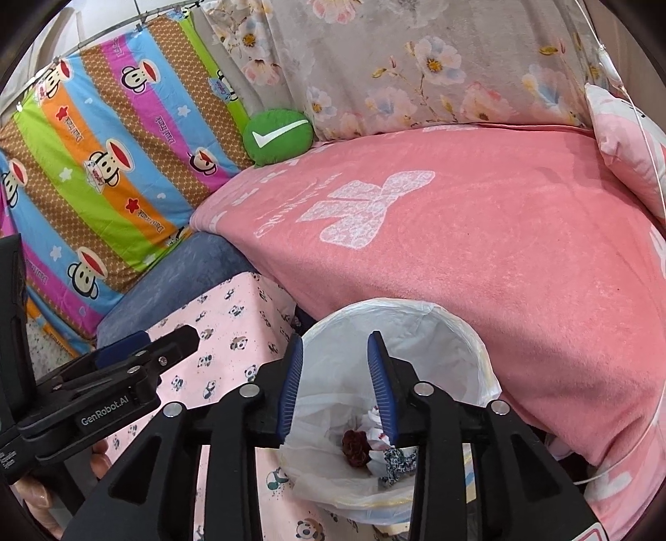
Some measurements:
Q1. does point (x=262, y=415) sit closer to the lens than point (x=380, y=286) does
A. Yes B. No
A1. A. Yes

Q2. the depth at point (x=312, y=428)?
A. 5.9 in B. 11.7 in
A2. B. 11.7 in

Q3. In this photo, does point (x=190, y=144) lie less than 71 in from the point the shot was taken from?
A. No B. Yes
A3. B. Yes

